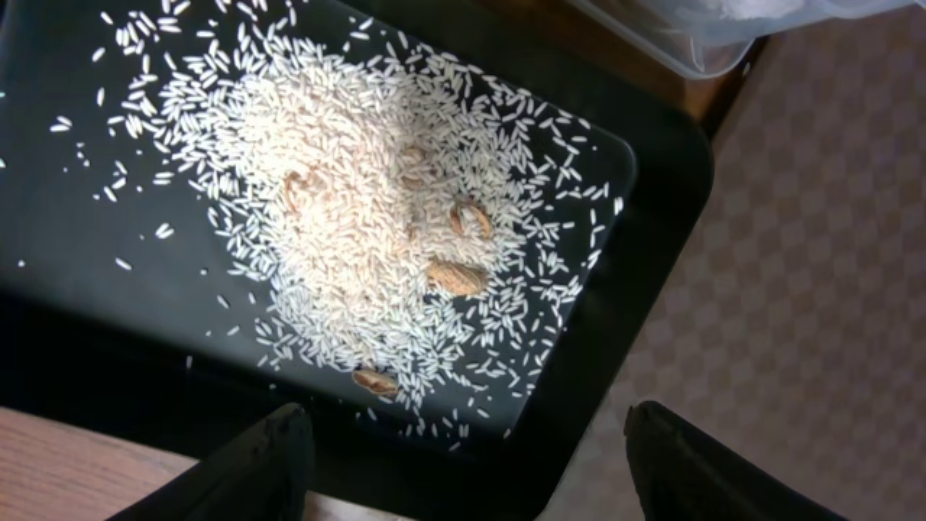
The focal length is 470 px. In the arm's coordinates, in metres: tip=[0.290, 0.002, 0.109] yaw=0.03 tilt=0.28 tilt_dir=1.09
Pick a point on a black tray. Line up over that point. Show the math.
Black tray: at (94, 377)
Going straight down, the gripper lands at: (428, 284)
Error right in the picture ≈ -0.132 m
Error up in the picture ≈ -0.030 m
Picture right, in the arm's axes = (cos(yaw), sin(yaw)) = (cos(0.03), sin(0.03)) = (1.000, 0.030)
Picture up, in the arm's axes = (-sin(yaw), cos(yaw)) = (-0.030, 1.000)
Move = error right · picture right + error up · picture up = -0.132 · (1.000, 0.030) + (-0.030) · (-0.030, 1.000) = (-0.131, -0.034) m
Goal = tip + move = (0.290, 0.002) + (-0.131, -0.034) = (0.159, -0.032) m
Length of the move = √((-0.131)² + (-0.034)²) = 0.135 m
Lined up to begin with (within 0.02 m)? 0.135 ≥ 0.02, so no
